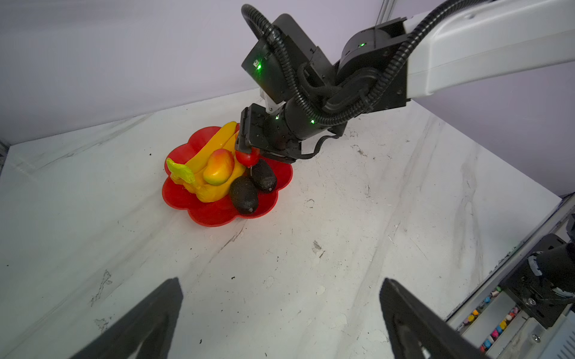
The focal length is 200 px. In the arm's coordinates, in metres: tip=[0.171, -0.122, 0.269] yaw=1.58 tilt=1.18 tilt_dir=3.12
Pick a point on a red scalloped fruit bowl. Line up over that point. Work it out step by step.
Red scalloped fruit bowl: at (215, 217)
Spot straight below the gripper: (270, 341)
Gap right in the picture ≈ -0.104 m
Gap up in the picture ≈ 0.163 m
Picture right, in the arm's axes = (cos(yaw), sin(yaw)) = (cos(1.58), sin(1.58)) = (-0.009, 1.000)
Picture up, in the arm's axes = (-sin(yaw), cos(yaw)) = (-1.000, -0.009)
Move = gap right × picture right + gap up × picture up = -0.104 × (-0.009, 1.000) + 0.163 × (-1.000, -0.009) = (-0.162, -0.105) m
New position = tip + move = (0.171, -0.122) + (-0.162, -0.105) = (0.009, -0.227) m
Length of the move = √((-0.162)² + (-0.105)²) = 0.193 m
Lined up already (within 0.02 m)? 0.193 ≥ 0.02, so no
